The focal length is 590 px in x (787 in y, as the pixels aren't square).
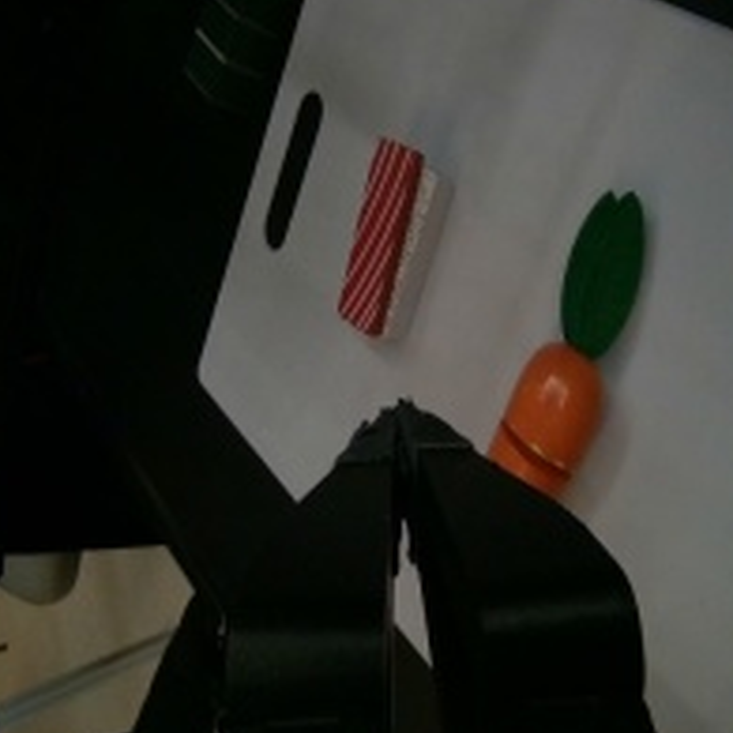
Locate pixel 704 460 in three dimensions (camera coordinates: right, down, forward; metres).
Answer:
(0.147, 0.031, 0.255)

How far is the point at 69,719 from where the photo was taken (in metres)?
1.908

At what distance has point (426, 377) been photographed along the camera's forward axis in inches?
13.38

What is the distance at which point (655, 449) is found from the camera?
0.874ft

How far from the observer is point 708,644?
254 mm

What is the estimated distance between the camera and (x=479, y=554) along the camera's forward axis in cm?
8.2

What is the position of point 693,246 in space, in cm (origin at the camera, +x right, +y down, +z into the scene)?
(14.4, -4.0, 25.8)

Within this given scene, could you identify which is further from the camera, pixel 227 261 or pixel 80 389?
pixel 80 389

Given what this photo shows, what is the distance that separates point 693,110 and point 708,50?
2.0 cm

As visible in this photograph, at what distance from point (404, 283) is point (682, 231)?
0.445 ft

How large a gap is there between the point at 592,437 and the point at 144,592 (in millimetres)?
1609

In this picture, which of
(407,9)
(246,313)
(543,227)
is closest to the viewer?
(543,227)

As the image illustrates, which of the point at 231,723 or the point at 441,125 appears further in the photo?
the point at 441,125

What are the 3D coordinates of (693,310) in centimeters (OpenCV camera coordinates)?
(14.4, -1.9, 25.7)

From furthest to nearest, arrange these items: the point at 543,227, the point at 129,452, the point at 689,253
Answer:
the point at 129,452 > the point at 543,227 > the point at 689,253

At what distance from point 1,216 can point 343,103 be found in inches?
19.58

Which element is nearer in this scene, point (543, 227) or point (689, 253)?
point (689, 253)

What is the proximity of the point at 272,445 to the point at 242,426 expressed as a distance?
33 mm

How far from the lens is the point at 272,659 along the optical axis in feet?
0.233

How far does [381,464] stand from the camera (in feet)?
0.361

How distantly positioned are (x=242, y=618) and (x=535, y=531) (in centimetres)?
4.2

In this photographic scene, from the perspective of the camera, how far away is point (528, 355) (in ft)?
0.993

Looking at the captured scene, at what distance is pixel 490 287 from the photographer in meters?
0.316
